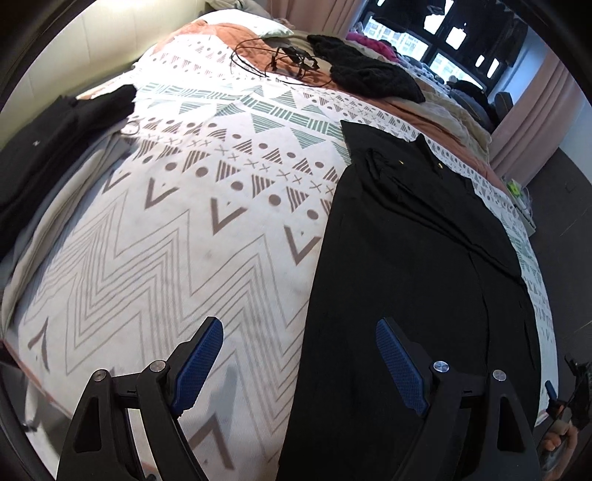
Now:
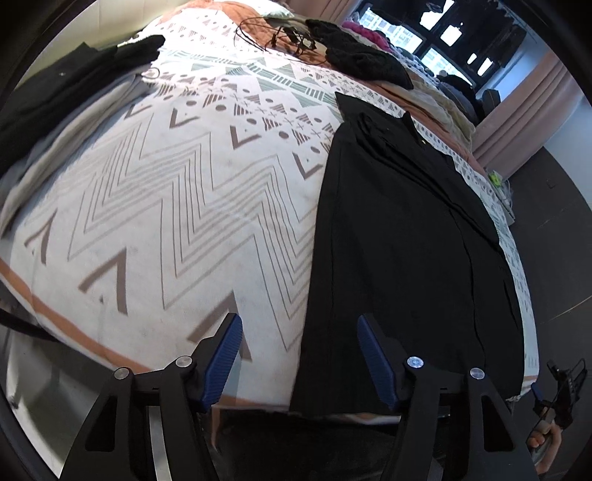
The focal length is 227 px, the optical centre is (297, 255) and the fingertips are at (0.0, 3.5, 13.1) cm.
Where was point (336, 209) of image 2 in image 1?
[329, 302]
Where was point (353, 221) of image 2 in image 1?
[350, 319]
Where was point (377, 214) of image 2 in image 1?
[381, 298]
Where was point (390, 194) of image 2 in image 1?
[400, 261]
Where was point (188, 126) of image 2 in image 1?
[166, 203]
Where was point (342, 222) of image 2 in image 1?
[336, 322]
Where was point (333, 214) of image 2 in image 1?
[325, 311]
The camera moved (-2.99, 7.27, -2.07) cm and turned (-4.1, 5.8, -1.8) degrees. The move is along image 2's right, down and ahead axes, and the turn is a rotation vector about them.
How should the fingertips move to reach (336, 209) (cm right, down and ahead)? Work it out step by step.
Same point in image 1: (329, 302)
Lens distortion: small
Without the rotation = (329, 302) rotated by (4.1, -5.8, 1.8) degrees = (304, 286)
Parallax in y = 286 − 209 = 77 px
Pixels from centre = 286 − 255 = 31 px
Depth = (focal length × move down − pixels from centre × move ahead) ÷ parallax = (227 × 7.27 − 31 × (-2.07)) ÷ 77 = (1650.29 − (-64.17)) ÷ 77 = 1714.46 ÷ 77 = 22.3 cm
Right of the camera ≈ 3.9 cm
Down from the camera ≈ -4.7 cm
From the fingertips = (right, down, depth) − fingertips = (3.9, -4.7, 22.3) − (0.0, 3.5, 13.1) = (3.9, -8.2, 9.2) cm
Would closing now pinch that exact spot? no
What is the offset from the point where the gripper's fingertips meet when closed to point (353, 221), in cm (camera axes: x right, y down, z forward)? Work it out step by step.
Same point in image 1: (350, 319)
Lens distortion: small
Without the rotation = (350, 319) rotated by (4.1, -5.8, 1.8) degrees = (324, 302)
Parallax in y = 302 − 221 = 81 px
Pixels from centre = 302 − 255 = 47 px
Depth = (focal length × move down − pixels from centre × move ahead) ÷ parallax = (227 × 7.27 − 47 × (-2.07)) ÷ 81 = (1650.29 − (-97.29)) ÷ 81 = 1747.58 ÷ 81 = 21.6 cm
Right of the camera ≈ 5.5 cm
Down from the camera ≈ -3.3 cm
From the fingertips = (right, down, depth) − fingertips = (5.5, -3.3, 21.6) − (0.0, 3.5, 13.1) = (5.5, -6.8, 8.5) cm
Would closing now pinch that exact spot? no
